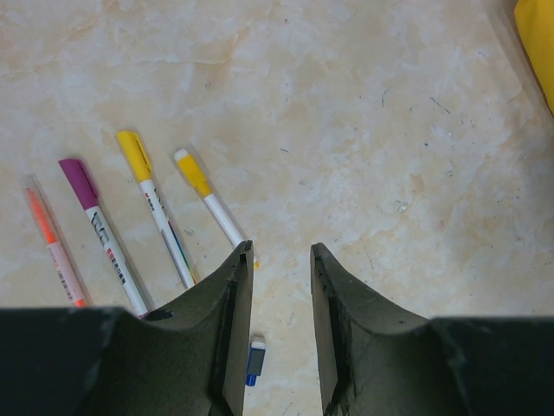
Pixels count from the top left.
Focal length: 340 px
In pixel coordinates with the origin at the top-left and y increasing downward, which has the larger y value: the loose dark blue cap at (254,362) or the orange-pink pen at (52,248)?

the loose dark blue cap

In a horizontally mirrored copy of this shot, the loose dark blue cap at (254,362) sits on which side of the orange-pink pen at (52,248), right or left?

left

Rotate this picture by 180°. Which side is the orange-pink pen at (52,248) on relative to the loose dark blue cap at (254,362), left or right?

right

